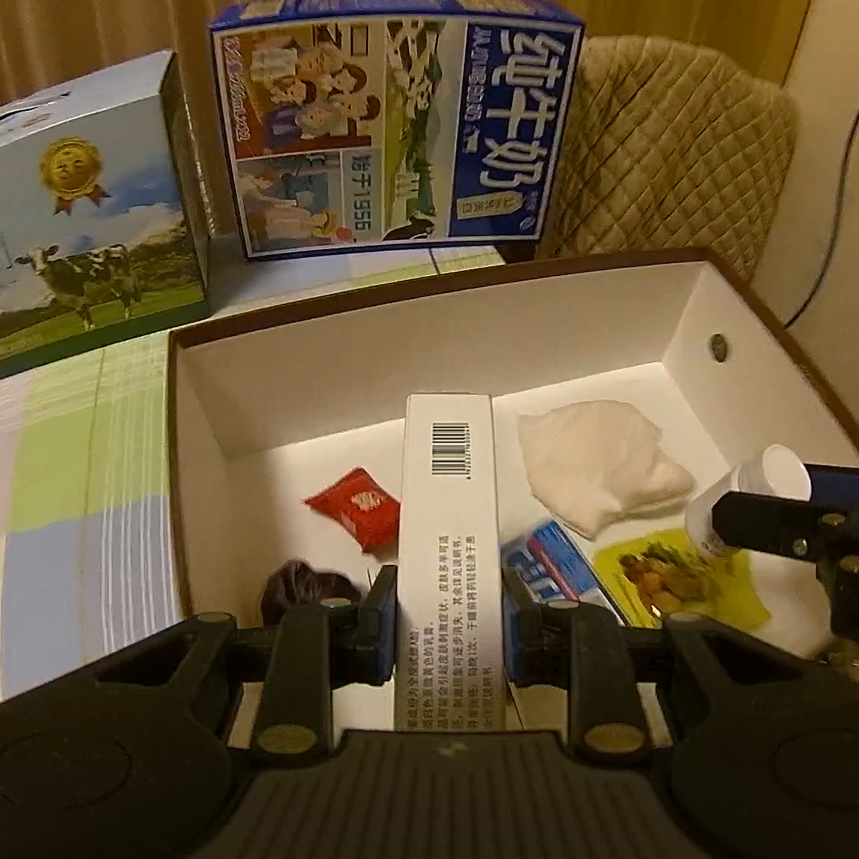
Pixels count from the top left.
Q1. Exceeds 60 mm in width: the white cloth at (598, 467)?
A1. Yes.

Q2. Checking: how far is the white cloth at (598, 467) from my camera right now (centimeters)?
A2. Roughly 32.7 cm.

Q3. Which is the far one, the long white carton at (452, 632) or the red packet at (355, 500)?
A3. Farther: the red packet

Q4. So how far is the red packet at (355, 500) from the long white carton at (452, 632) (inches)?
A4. Estimated: 7.5 in.

